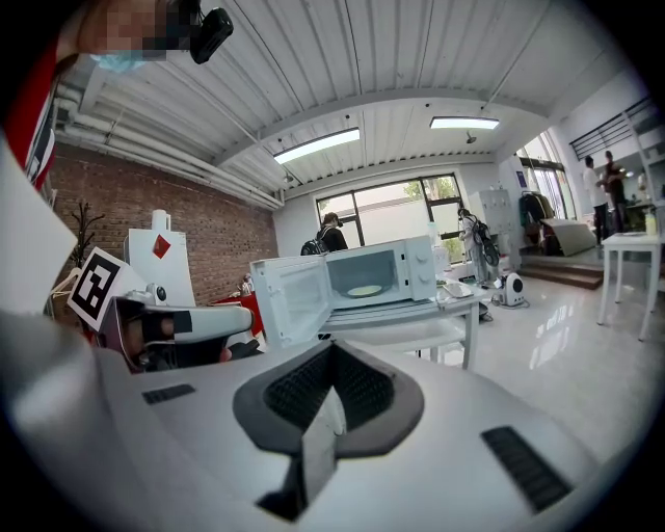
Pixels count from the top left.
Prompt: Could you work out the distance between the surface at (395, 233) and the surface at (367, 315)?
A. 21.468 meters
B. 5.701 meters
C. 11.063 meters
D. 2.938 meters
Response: D

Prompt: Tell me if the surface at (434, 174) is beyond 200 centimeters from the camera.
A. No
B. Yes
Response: B

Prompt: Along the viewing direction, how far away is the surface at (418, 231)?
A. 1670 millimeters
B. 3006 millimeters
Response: B

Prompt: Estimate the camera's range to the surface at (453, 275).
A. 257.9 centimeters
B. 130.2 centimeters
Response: A

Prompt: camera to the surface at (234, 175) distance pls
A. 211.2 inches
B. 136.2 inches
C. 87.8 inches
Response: C

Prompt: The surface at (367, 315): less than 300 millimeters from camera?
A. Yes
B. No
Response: B

